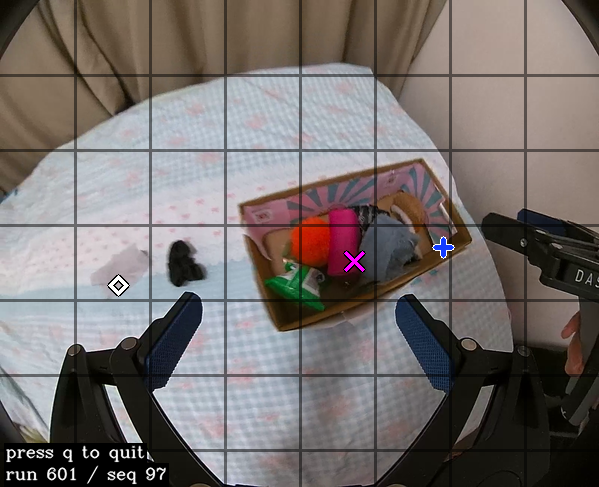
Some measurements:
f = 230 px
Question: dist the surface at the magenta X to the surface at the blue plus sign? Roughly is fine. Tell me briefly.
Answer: My estimate is 0.17 m.

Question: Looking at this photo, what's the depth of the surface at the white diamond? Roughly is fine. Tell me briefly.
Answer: I'd say 0.32 m.

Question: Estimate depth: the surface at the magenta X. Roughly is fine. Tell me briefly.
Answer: Depth: 0.30 m.

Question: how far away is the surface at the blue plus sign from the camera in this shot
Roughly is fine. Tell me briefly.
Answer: I'd estimate 0.33 m.

